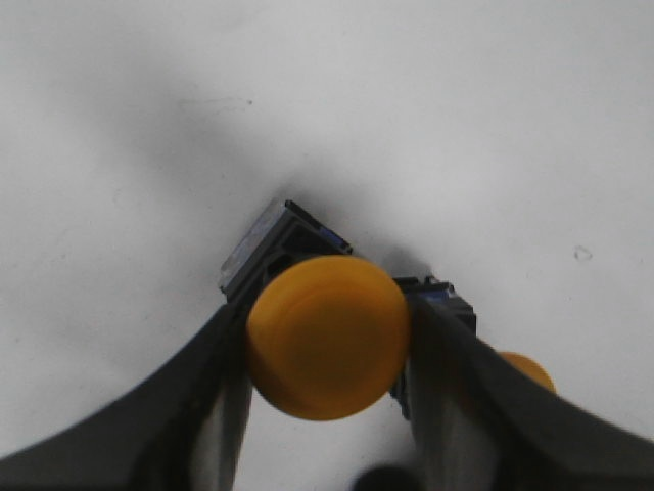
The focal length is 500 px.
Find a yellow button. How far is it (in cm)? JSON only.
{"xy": [328, 324], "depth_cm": 11.2}
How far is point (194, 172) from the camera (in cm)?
17.8
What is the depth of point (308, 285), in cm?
11.2
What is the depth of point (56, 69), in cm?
16.3
